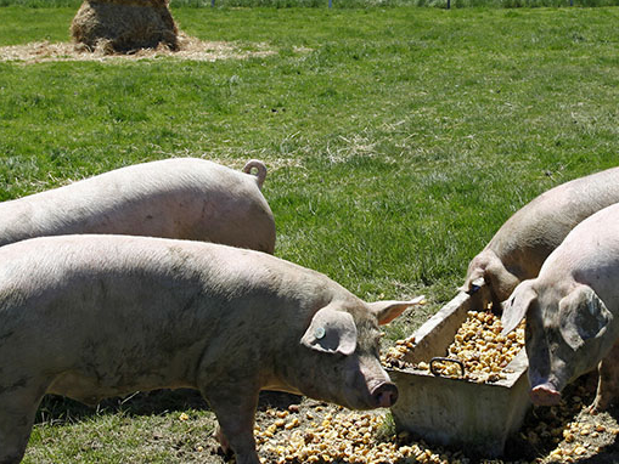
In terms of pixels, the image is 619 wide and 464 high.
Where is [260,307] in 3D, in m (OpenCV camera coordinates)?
(-0.23, 0.36, 4.66)

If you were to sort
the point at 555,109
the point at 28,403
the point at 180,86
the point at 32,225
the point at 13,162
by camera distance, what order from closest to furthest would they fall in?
the point at 28,403 → the point at 32,225 → the point at 13,162 → the point at 555,109 → the point at 180,86

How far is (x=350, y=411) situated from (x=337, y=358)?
3.79 ft

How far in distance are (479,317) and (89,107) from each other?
9573 mm

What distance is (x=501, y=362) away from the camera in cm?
552

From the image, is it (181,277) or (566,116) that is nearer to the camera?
(181,277)

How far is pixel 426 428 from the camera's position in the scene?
5.11m

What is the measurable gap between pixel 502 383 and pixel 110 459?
2078 millimetres

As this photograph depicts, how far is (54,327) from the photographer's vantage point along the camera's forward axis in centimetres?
429

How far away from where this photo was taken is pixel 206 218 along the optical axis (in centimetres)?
626

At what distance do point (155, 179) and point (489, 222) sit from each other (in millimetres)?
3127

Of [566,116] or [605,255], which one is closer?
[605,255]

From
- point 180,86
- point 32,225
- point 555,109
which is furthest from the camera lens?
point 180,86

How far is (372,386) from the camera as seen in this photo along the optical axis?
178 inches

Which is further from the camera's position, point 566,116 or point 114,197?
point 566,116

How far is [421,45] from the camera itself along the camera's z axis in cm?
1995

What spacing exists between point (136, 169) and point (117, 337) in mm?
2126

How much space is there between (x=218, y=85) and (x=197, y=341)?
11680 millimetres

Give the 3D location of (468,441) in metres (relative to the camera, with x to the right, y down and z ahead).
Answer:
(0.83, 1.10, 4.98)

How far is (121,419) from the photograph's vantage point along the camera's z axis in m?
5.63

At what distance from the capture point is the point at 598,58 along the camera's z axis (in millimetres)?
17424

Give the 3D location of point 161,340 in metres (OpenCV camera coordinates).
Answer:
(-0.68, 0.50, 4.55)

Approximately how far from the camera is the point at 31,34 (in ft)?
77.5
